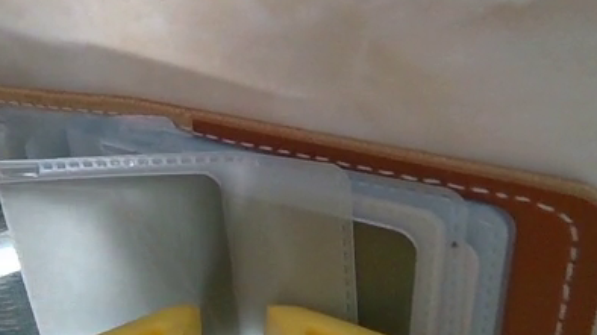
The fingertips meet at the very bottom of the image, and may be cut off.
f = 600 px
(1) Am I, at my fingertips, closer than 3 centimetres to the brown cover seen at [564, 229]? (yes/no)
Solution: no
